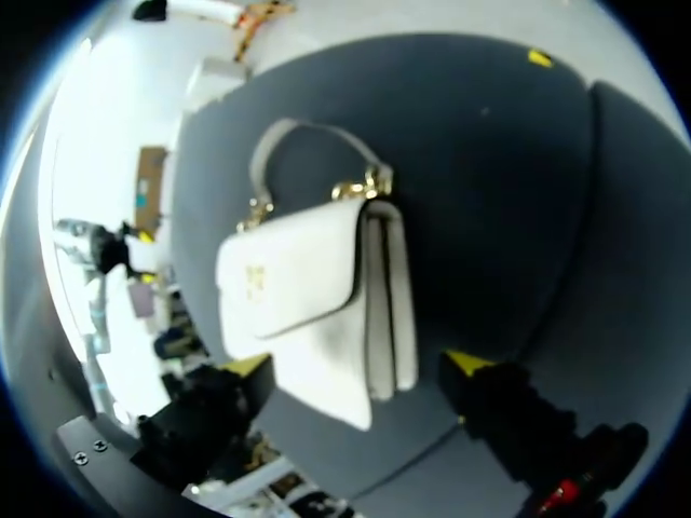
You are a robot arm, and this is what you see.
shallower of the spot at pixel [442, 430] and the spot at pixel [208, 318]:
the spot at pixel [442, 430]
the spot at pixel [391, 296] z-depth:
0.135 meters
true distance the spot at pixel [442, 430] to the spot at pixel [192, 141]:
0.855 meters
straight-line distance the spot at pixel [173, 180] to the small gold clasp at [256, 282]:
1.031 meters
farther from camera (the spot at pixel [179, 258] vs the small gold clasp at [256, 282]):
the spot at pixel [179, 258]
